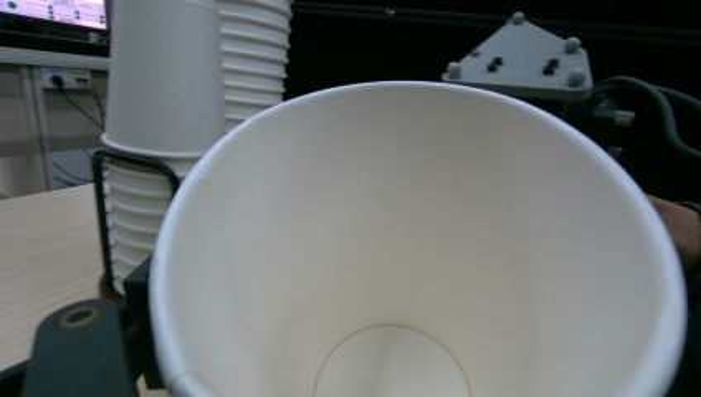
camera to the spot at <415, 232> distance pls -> about 11.8 centimetres
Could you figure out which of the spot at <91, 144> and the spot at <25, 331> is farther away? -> the spot at <91, 144>
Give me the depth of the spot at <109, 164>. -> about 24.4 centimetres
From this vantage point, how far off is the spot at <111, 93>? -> about 23.8 centimetres
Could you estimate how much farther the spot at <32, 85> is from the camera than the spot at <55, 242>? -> about 97.3 centimetres
